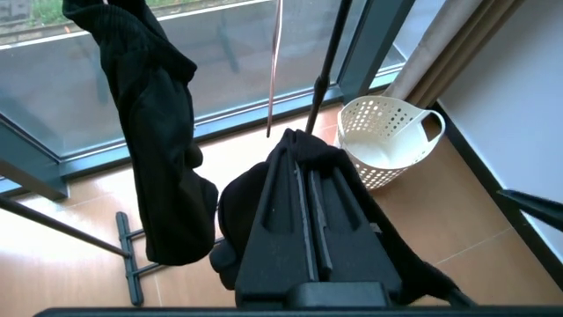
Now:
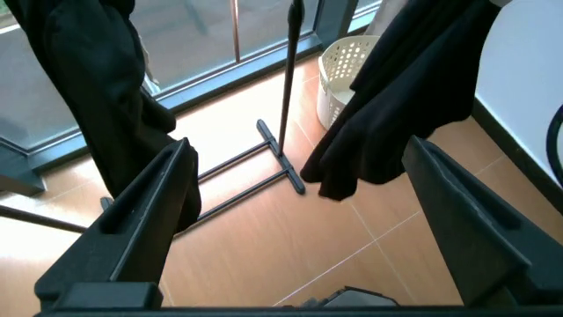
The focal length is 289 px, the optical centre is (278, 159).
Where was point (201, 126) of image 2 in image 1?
[219, 157]
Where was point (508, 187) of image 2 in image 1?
[514, 260]
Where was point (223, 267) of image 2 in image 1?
[219, 298]
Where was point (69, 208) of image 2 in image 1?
[86, 217]
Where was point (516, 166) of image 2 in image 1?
[523, 240]
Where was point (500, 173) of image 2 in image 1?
[506, 245]
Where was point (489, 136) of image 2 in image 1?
[497, 205]
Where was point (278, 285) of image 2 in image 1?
out of view
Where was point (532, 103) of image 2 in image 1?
[541, 181]
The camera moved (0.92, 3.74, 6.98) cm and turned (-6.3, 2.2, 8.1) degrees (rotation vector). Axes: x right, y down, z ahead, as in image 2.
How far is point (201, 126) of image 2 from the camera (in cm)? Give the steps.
Same point in image 1: (219, 157)
Lens distortion: small
Corrected for the turn = (219, 157) rotated by (6.3, -2.2, -8.1) degrees = (205, 134)
Shift in y = 134 - 126 = 8 px, too small to triangulate
Depth by eye: about 149.3 cm
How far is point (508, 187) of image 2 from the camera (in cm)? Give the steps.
Same point in image 1: (514, 260)
Lens distortion: small
Corrected for the turn = (514, 260) rotated by (6.3, -2.2, -8.1) degrees = (500, 192)
Shift in x = 500 - 508 = -8 px, too small to triangulate
Depth by eye: about 140.7 cm
